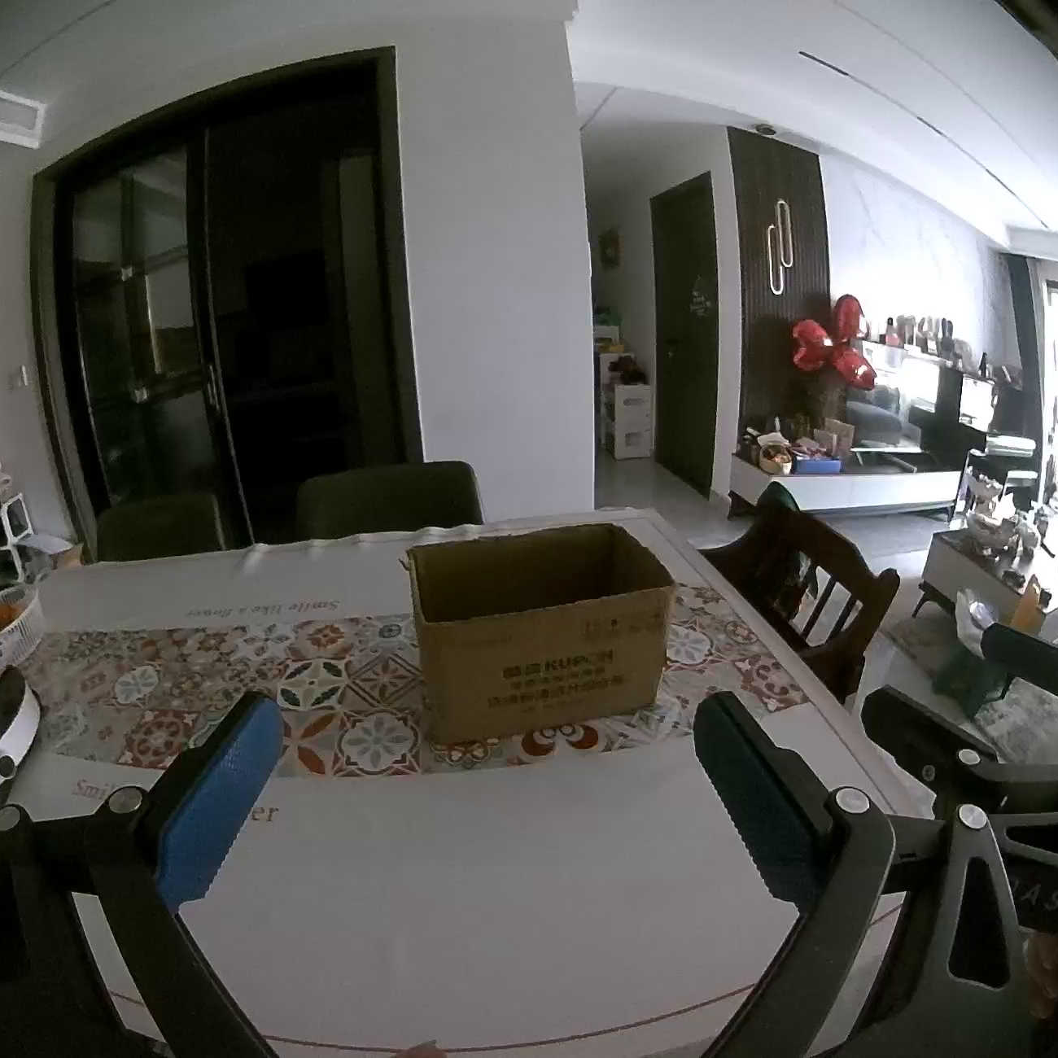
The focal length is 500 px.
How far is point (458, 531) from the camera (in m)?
0.926
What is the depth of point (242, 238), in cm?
135.8
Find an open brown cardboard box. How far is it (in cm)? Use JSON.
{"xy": [541, 644], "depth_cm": 41.6}
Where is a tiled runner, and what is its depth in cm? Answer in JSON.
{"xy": [185, 692], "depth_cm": 53.2}
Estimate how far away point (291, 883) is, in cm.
31.8
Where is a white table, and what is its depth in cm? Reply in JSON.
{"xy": [478, 880], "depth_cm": 32.7}
